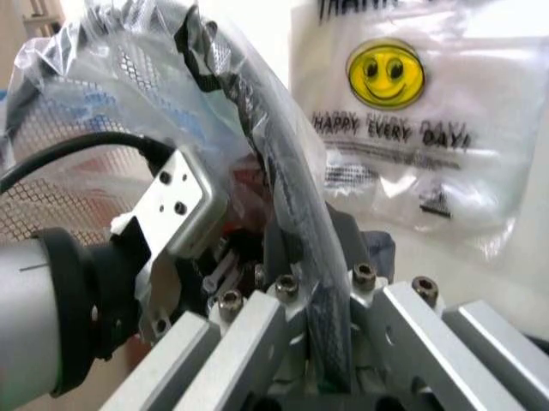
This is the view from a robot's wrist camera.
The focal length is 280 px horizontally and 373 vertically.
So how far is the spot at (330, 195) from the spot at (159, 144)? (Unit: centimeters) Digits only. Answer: 34.9
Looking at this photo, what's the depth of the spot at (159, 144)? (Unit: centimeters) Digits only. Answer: 16.2
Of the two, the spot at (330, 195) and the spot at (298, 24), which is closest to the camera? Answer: spot at (298, 24)
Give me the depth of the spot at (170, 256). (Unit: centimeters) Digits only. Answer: 16.9
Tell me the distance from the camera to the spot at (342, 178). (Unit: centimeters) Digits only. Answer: 46.1
